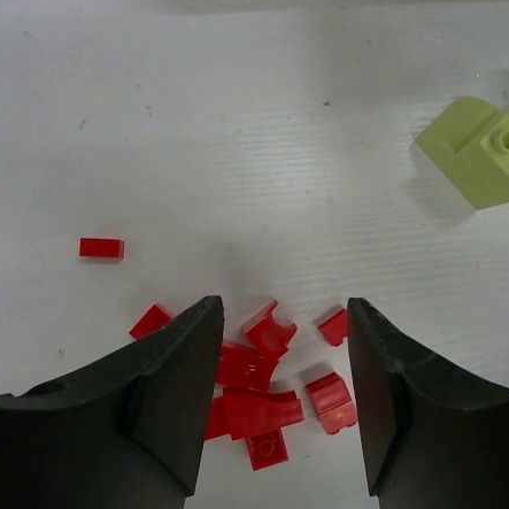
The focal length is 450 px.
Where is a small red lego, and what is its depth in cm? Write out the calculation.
Position in the image: (265, 447)
Edges: (249, 455), (284, 444)
Size in pixels = √((284 − 249)² + (455 − 444)²) = 37 px
True size ≈ 1.6 cm
Depth = focal length × true size / size in pixels = 450 × 1.6 / 37 = 19.5 cm
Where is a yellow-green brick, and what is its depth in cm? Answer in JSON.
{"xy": [495, 154], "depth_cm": 18.4}
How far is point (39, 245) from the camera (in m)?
0.19
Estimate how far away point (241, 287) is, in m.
0.20
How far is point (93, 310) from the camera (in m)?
0.19
